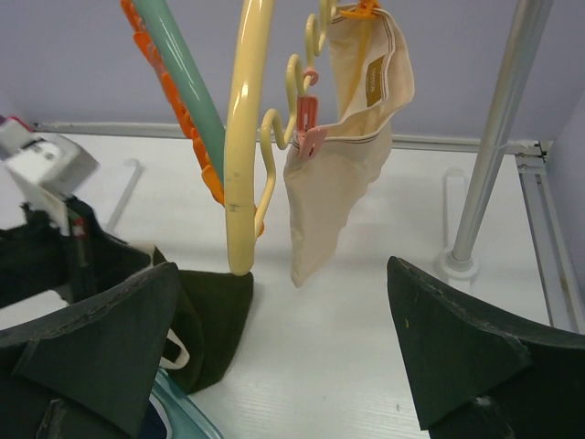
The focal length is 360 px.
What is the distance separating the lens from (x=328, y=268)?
565mm

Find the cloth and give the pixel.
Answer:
[340,173]

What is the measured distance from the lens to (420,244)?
57.1 centimetres

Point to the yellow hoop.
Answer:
(244,138)

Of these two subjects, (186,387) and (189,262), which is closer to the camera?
(186,387)

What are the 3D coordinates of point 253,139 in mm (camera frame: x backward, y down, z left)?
(-124, -28, 14)

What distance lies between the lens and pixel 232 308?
522 mm

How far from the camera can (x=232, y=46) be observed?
63.7 centimetres

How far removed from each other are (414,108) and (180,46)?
60.8 centimetres

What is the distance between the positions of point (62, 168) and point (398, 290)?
26.4cm

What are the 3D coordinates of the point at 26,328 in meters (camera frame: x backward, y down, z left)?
(-0.084, 0.025, 0.063)

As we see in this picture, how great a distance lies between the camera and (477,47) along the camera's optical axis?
1.833ft

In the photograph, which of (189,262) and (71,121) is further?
(71,121)

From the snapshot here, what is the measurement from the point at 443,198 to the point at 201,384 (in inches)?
18.66

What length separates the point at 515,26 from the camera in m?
0.26

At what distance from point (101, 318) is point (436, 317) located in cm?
8.8

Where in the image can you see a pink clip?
(310, 121)

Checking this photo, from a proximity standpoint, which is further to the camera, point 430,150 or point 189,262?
point 430,150

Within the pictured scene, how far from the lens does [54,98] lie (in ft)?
2.69

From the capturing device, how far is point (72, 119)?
867mm
